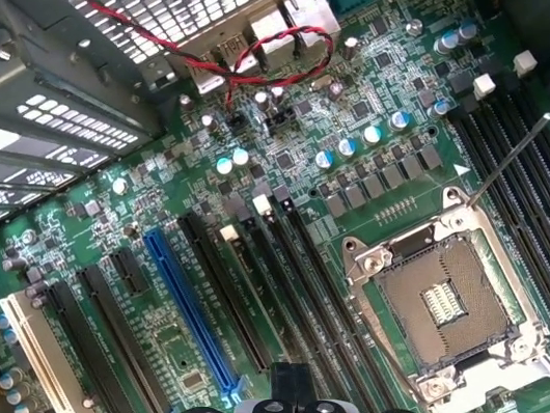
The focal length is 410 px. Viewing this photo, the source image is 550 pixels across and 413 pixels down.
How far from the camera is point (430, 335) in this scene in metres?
0.207

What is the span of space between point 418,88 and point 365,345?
13.2 cm

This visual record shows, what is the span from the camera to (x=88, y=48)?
14.6 cm

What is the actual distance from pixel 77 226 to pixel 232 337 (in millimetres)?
103

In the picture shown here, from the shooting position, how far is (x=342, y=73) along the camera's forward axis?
8.30 inches

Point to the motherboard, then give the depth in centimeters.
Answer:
(269, 174), 21.2 centimeters

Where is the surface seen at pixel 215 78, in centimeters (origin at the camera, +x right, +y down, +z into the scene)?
(-2.9, -6.1, 19.7)

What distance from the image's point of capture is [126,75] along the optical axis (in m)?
0.178

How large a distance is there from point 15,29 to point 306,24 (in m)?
0.117

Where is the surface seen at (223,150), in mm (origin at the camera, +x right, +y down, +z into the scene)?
(-27, -29, 213)

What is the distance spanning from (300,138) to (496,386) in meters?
0.155

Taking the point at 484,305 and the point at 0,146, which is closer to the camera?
the point at 0,146

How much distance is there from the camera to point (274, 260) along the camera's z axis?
0.207m

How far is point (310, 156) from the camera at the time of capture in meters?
0.212

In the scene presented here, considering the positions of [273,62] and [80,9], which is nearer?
[80,9]

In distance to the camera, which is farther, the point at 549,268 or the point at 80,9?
the point at 549,268

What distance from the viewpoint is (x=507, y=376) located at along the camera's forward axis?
199 mm

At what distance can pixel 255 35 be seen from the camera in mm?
186
